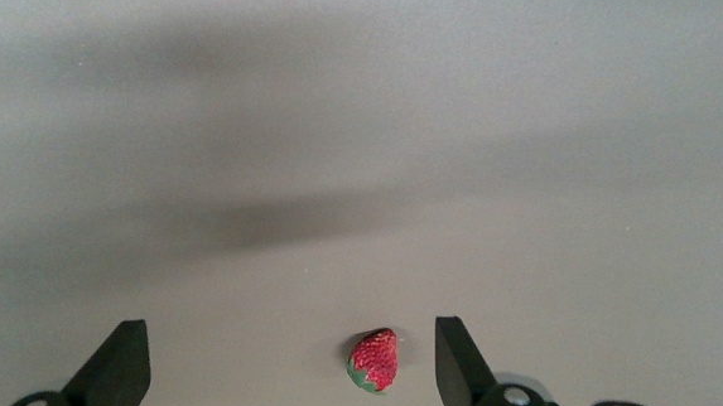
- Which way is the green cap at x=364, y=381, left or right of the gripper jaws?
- right
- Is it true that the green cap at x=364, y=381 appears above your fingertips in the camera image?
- no
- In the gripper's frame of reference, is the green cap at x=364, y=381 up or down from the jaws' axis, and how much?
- down 0.100 metres
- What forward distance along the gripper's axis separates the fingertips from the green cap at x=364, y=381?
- 0.127 metres
